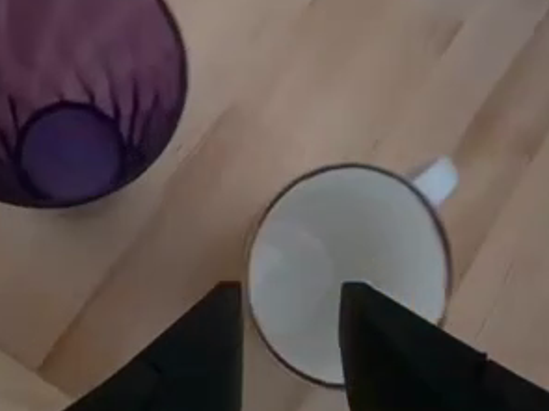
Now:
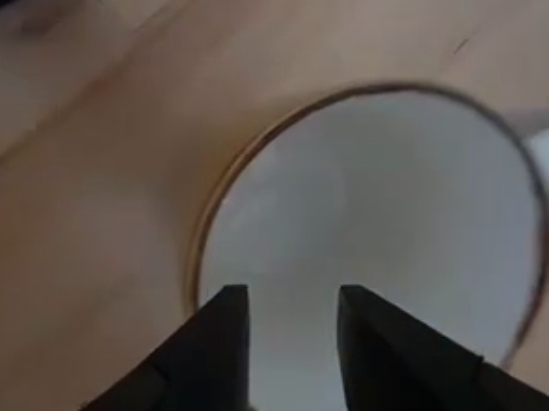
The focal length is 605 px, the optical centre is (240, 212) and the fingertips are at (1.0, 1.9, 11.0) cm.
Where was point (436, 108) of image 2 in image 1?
[350, 178]
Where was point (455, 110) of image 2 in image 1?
[367, 175]
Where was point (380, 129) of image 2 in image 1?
[332, 200]
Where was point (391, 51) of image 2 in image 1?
[329, 155]
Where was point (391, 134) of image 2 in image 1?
[339, 202]
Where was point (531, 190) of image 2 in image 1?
[427, 215]
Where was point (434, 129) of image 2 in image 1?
[363, 192]
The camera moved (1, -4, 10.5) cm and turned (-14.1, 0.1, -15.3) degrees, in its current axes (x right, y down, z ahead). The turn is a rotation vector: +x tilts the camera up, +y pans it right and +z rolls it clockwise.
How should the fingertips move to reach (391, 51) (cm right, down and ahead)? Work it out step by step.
Same point in image 1: (329, 155)
Lens distortion: small, but the parallax is too slight for a reliable depth
Depth by eye ≈ 25.2 cm
Right of the camera = (x - centre x) × depth / focal length = (391 - 240) × 25.2 / 605 = 6.3 cm
Down from the camera = (y - centre y) × depth / focal length = (51 - 212) × 25.2 / 605 = -6.7 cm
Offset = (right, down, depth) - fingertips = (6.3, -6.7, 25.2) - (1.0, 1.9, 11.0) = (5.3, -8.6, 14.2) cm
Between the fingers? no
